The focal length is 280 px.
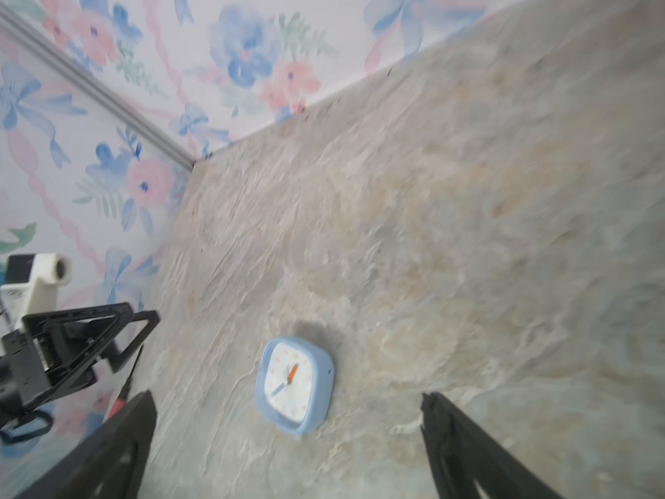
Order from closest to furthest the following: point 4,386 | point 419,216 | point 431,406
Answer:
point 431,406, point 4,386, point 419,216

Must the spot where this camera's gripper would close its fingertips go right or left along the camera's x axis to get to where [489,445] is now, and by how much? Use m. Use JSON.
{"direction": "right", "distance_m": 0.049}

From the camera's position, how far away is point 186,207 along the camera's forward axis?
0.719 meters

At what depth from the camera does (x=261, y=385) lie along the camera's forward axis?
0.344 meters

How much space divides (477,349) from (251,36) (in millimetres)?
598

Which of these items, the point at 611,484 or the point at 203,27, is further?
the point at 203,27

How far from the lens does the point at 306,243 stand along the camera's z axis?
455 millimetres

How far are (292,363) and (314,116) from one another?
1.518 ft

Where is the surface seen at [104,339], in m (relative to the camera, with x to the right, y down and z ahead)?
(-0.215, 0.079, 0.235)

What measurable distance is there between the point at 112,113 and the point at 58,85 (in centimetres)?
11.5

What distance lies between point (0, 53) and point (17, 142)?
0.175 m

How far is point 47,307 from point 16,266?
0.161ft

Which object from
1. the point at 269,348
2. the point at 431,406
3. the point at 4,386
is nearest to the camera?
the point at 431,406

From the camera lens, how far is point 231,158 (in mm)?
696

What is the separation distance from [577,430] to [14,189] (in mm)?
914

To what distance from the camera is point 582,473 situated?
0.235m

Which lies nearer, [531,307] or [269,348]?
[531,307]

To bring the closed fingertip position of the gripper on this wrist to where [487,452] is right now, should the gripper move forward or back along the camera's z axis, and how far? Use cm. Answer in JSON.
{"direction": "back", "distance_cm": 2.7}

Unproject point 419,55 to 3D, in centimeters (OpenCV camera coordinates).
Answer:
(14.4, -30.7, 50.2)

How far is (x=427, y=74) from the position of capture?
47.5cm

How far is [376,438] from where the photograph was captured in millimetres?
300

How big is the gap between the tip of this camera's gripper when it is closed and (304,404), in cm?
24.4

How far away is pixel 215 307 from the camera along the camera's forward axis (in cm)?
50.2

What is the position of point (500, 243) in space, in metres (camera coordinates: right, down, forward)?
(0.174, -0.006, 0.324)

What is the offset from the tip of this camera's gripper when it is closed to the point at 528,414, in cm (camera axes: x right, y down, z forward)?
(17.5, 7.9, 16.6)

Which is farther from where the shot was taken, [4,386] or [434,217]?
[434,217]

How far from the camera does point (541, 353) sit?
27.3cm
